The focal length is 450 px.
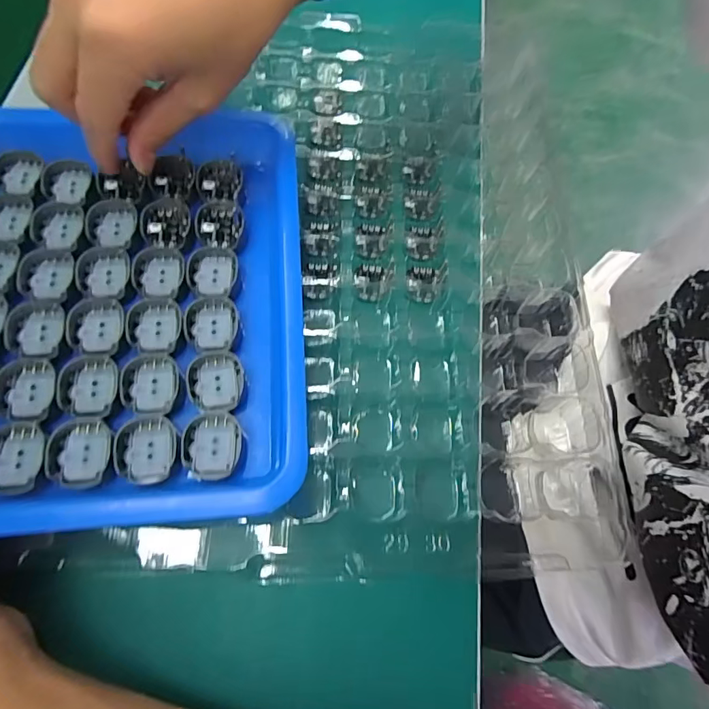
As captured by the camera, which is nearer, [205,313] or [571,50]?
[205,313]

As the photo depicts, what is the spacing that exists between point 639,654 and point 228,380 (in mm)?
342

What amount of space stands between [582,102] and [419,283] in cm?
148.5

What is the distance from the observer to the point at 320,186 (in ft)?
0.981

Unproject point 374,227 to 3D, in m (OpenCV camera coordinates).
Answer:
(0.013, -0.082, 0.288)

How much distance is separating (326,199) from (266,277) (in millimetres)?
88

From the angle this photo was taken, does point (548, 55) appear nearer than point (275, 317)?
No

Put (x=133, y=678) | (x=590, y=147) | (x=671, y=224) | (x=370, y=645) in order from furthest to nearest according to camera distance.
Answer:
(x=590, y=147)
(x=671, y=224)
(x=370, y=645)
(x=133, y=678)

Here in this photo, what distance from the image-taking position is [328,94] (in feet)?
1.064

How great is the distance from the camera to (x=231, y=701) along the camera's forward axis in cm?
18.5

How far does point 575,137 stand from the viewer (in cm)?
133.0

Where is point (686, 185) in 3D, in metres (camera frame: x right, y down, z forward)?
(0.901, -0.459, 1.219)

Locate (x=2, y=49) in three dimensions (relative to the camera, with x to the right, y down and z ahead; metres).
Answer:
(-1.078, -0.934, 1.373)

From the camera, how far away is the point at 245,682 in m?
0.192

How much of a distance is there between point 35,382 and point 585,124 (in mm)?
1590

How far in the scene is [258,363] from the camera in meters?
0.222

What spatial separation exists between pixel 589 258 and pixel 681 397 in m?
1.001

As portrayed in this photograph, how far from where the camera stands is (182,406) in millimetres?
203

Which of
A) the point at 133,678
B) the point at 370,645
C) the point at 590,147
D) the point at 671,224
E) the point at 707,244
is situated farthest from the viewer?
the point at 590,147

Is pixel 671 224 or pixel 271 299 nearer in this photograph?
pixel 271 299

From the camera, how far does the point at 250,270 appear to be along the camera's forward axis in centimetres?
23.7

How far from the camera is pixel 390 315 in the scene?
267 mm

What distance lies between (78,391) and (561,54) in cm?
172.8
